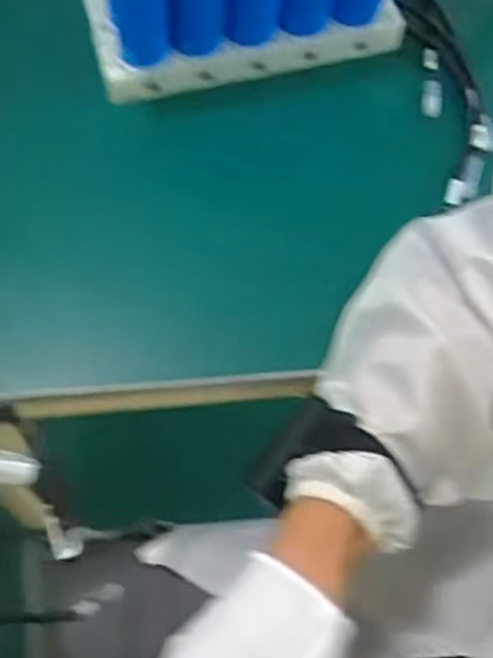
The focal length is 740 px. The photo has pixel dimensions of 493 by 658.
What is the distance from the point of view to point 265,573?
14.59 inches

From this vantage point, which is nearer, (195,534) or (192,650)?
(192,650)

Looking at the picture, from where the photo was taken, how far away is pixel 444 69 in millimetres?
566

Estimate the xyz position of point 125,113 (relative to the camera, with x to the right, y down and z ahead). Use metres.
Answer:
(-0.092, -0.164, 0.543)

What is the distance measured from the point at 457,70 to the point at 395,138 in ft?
0.231

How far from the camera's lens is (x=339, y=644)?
0.358 meters

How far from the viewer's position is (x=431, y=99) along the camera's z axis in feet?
1.845

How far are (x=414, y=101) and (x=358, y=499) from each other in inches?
12.79

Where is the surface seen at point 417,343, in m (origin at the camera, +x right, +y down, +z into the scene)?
(0.089, 0.006, 0.402)

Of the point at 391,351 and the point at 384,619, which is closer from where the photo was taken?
the point at 391,351

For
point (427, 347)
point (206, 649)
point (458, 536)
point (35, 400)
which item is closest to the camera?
point (206, 649)

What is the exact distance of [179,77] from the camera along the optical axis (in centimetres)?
55.0

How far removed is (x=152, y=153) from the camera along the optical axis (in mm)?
553

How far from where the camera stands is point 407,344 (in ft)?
1.332

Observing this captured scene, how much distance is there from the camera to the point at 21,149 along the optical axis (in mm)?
531

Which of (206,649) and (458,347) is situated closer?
(206,649)

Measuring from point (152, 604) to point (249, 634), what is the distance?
28.5 centimetres

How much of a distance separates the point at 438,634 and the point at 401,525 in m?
0.130

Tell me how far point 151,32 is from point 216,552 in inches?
16.02

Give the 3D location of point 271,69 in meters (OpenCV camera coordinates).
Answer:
(0.020, -0.205, 0.570)

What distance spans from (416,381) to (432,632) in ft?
0.613

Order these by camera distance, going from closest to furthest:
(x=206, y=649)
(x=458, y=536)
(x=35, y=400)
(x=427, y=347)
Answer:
(x=206, y=649) → (x=427, y=347) → (x=35, y=400) → (x=458, y=536)

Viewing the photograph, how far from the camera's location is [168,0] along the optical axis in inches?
19.08
